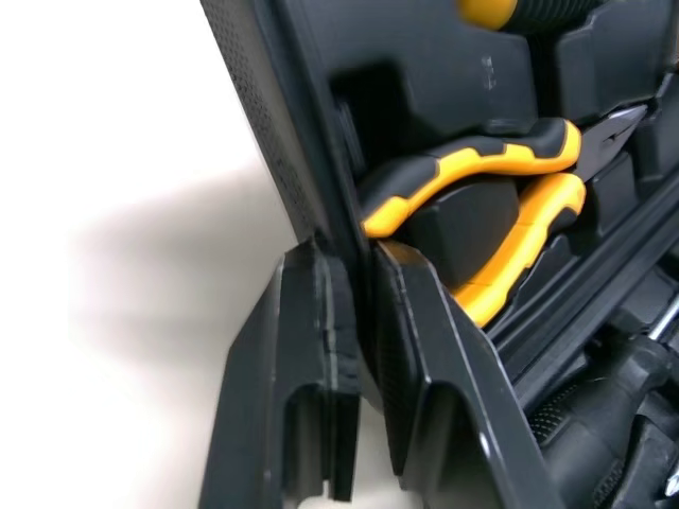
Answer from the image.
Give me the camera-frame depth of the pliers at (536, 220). Approx. 0.119 metres
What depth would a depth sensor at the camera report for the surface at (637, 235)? Approx. 0.156 metres
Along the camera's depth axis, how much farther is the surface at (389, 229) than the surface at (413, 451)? Approx. 0.021 metres
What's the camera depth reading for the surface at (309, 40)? Approx. 0.068 metres
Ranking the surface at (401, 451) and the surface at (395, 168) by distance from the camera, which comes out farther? The surface at (395, 168)
